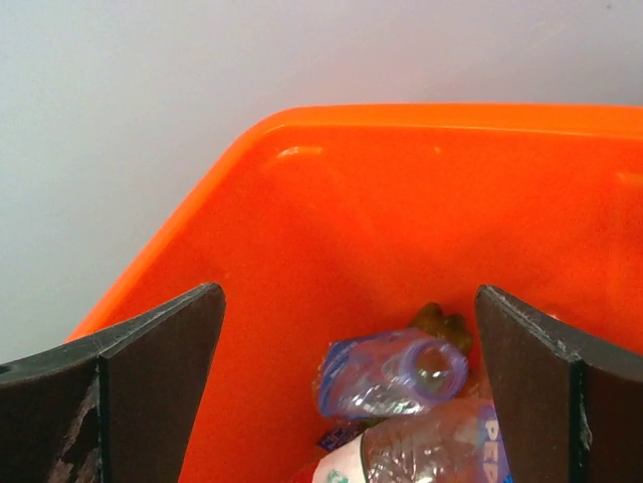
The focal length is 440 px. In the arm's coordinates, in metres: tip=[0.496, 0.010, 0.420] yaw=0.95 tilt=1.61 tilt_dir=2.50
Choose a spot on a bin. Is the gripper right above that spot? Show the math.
Bin: at (369, 208)
Where the gripper would land: (471, 432)
Error right in the image ≈ -0.037 m
Error up in the image ≈ 0.150 m
Image right, in the arm's axes = (cos(yaw), sin(yaw)) = (cos(0.95), sin(0.95)) = (0.582, 0.813)
Image up, in the arm's axes = (-sin(yaw), cos(yaw)) = (-0.813, 0.582)
Move = error right × image right + error up × image up = -0.037 × (0.582, 0.813) + 0.150 × (-0.813, 0.582) = (-0.143, 0.057) m
Goal = tip + move = (0.496, 0.010) + (-0.143, 0.057) = (0.353, 0.067) m
Length of the move = √((-0.143)² + 0.057²) = 0.154 m
Lined up (within 0.02 m)? 0.154 ≥ 0.02, so no
